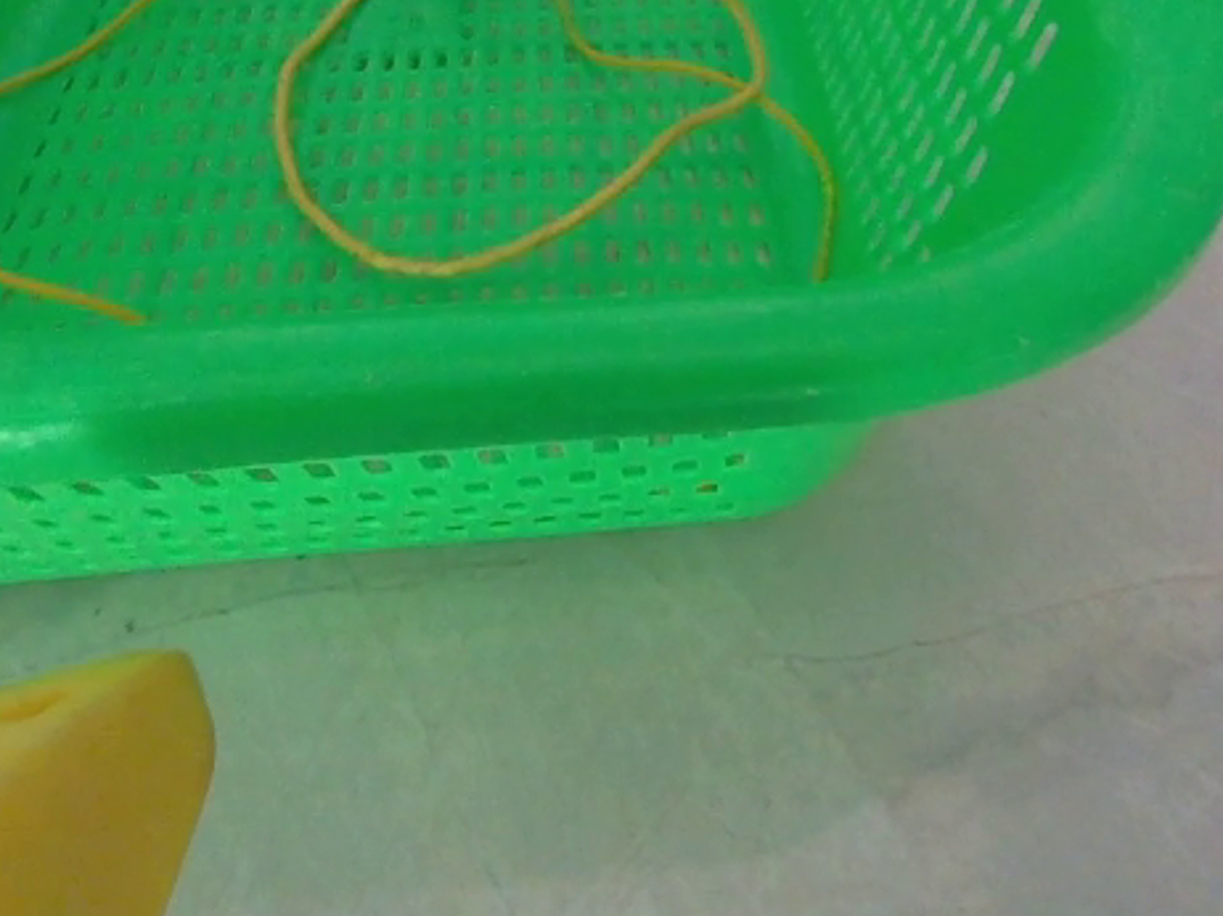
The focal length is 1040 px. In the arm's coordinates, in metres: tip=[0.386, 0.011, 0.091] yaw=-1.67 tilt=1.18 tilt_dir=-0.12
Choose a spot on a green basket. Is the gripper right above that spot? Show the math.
Green basket: pixel (671, 364)
Where the gripper would land: (702, 903)
Gap right in the image: about -0.005 m
Gap up in the image: about 0.025 m
Image right, in the arm's axes = (cos(yaw), sin(yaw)) = (cos(-1.67), sin(-1.67)) = (-0.099, -0.995)
Image up, in the arm's axes = (-sin(yaw), cos(yaw)) = (0.995, -0.099)
Move = gap right * image right + gap up * image up = -0.005 * (-0.099, -0.995) + 0.025 * (0.995, -0.099) = (0.025, 0.003) m
Goal = tip + move = (0.386, 0.011) + (0.025, 0.003) = (0.411, 0.014) m
Distance to move = sqrt(0.025^2 + 0.003^2) = 0.025 m
Lined up (within 0.02 m)? 0.025 >= 0.02, so no
